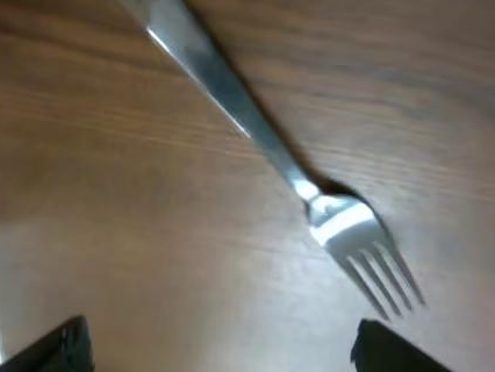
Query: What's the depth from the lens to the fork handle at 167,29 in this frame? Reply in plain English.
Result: The scene depth at the fork handle at 167,29 is 122 millimeters.
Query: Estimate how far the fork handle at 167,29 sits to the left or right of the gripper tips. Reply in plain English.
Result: Measured left/right from the fingertips, the fork handle at 167,29 sits 18 millimeters to the left.
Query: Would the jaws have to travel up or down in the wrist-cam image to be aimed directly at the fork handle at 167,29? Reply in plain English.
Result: In this camera frame, the fingers aim at the fork handle at 167,29 once they move up.
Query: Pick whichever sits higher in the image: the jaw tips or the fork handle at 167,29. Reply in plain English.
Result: In the image, the fork handle at 167,29 appears higher than the jaw tips.
